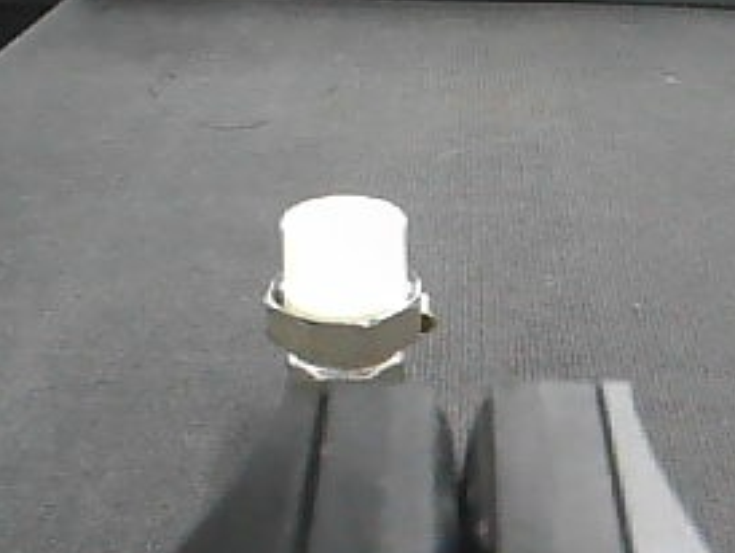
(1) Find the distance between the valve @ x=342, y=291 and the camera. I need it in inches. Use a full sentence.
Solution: The camera sees the valve @ x=342, y=291 at a depth of 13.8 inches.
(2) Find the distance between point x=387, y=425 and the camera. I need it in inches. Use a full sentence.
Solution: The camera sees point x=387, y=425 at a depth of 3.9 inches.
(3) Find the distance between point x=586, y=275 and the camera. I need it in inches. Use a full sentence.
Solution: The camera sees point x=586, y=275 at a depth of 20.8 inches.
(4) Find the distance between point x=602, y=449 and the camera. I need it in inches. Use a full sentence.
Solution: The camera sees point x=602, y=449 at a depth of 3.8 inches.
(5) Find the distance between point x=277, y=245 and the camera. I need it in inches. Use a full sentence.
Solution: The camera sees point x=277, y=245 at a depth of 21.6 inches.
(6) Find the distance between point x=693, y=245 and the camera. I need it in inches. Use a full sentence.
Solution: The camera sees point x=693, y=245 at a depth of 21.9 inches.
